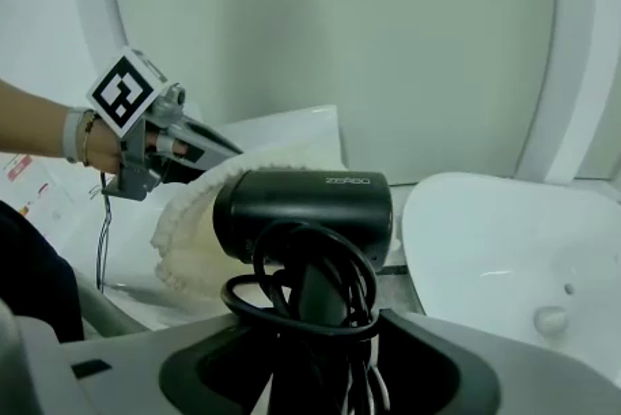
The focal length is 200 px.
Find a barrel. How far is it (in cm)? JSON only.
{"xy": [305, 210], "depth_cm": 12.1}
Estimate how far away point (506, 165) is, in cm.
75.3
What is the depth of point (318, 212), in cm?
12.2
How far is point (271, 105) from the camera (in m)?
0.643
